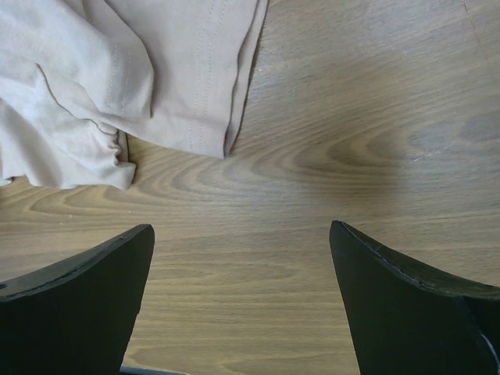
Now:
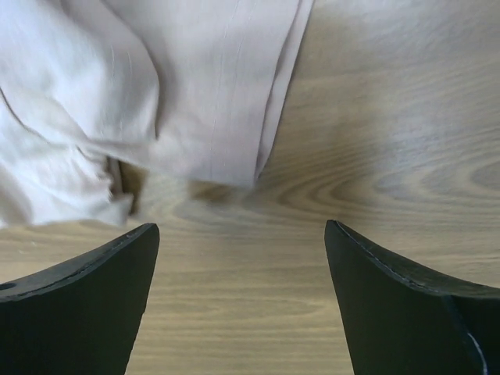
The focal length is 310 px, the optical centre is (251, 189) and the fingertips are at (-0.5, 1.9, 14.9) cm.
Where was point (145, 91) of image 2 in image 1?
[142, 78]
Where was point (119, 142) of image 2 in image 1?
[122, 117]
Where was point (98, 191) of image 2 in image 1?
[108, 158]
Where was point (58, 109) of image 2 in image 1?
[82, 92]
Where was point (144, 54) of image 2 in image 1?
[143, 50]
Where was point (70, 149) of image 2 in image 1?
[90, 124]
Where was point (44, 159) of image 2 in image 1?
[71, 131]
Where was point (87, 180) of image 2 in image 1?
[101, 149]
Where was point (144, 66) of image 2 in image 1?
[140, 59]
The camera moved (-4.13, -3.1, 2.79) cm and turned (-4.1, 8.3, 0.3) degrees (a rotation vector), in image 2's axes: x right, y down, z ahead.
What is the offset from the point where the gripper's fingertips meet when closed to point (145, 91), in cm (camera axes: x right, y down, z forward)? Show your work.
Same point in image 1: (142, 78)
Lens distortion: small
Corrected for the turn = (142, 78) rotated by (4.1, -8.3, -0.3) degrees = (83, 45)
Parallax in x = 83 − 145 = -62 px
Pixels from centre = 83 − 251 = -168 px
Depth = (focal length × move right − pixels from centre × move ahead) / parallax = (310 × (-4.13) − (-168) × 2.79) / (-62) = (-1280.3 − (-468.72)) / (-62) = -811.58 / (-62) = 13.1 cm
Right of the camera = (x − centre x) × depth / focal length = (145 − 251) × 13.1 / 310 = -4.5 cm
Down from the camera = (y − centre y) × depth / focal length = (91 − 189) × 13.1 / 310 = -4.1 cm
From the fingertips = (right, down, depth) − fingertips = (-4.5, -4.1, 13.1) − (-0.5, 1.9, 14.9) = (-4.0, -6.0, -1.8) cm
Is that point where the fingertips would close? no
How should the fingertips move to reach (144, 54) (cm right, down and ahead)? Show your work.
Same point in image 1: (143, 50)
Lens distortion: small
Corrected for the turn = (143, 50) rotated by (4.1, -8.3, -0.3) degrees = (83, 13)
Parallax in x = 83 − 144 = -61 px
Pixels from centre = 83 − 251 = -168 px
Depth = (focal length × move right − pixels from centre × move ahead) / parallax = (310 × (-4.13) − (-168) × 2.79) / (-61) = (-1280.3 − (-468.72)) / (-61) = -811.58 / (-61) = 13.3 cm
Right of the camera = (x − centre x) × depth / focal length = (144 − 251) × 13.3 / 310 = -4.6 cm
Down from the camera = (y − centre y) × depth / focal length = (54 − 189) × 13.3 / 310 = -5.8 cm
From the fingertips = (right, down, depth) − fingertips = (-4.6, -5.8, 13.3) − (-0.5, 1.9, 14.9) = (-4.1, -7.7, -1.6) cm
Is that point where the fingertips would close? no
